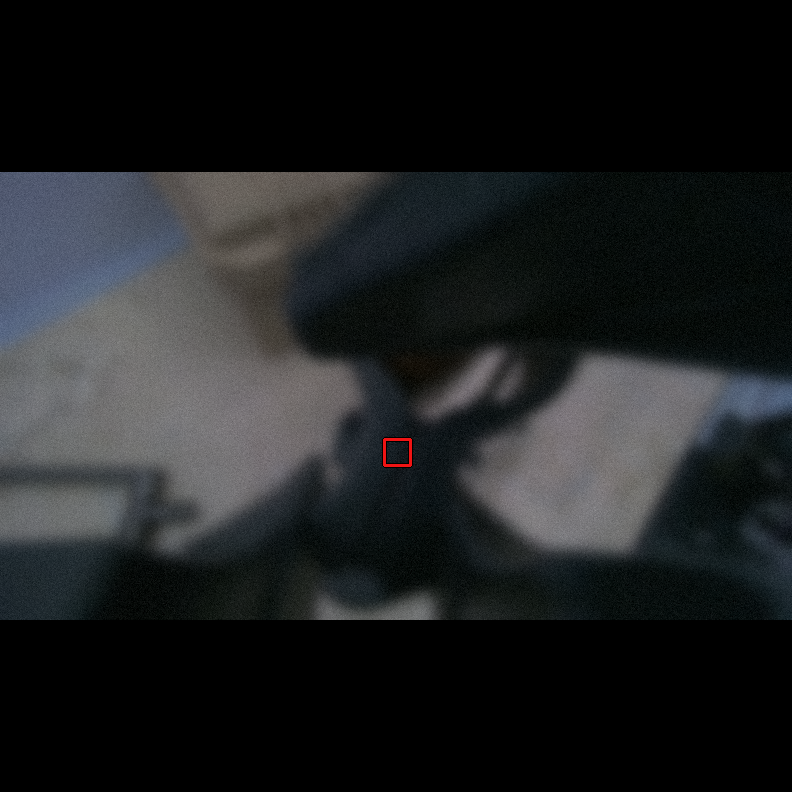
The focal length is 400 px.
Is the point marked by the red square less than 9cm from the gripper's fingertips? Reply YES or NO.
YES.
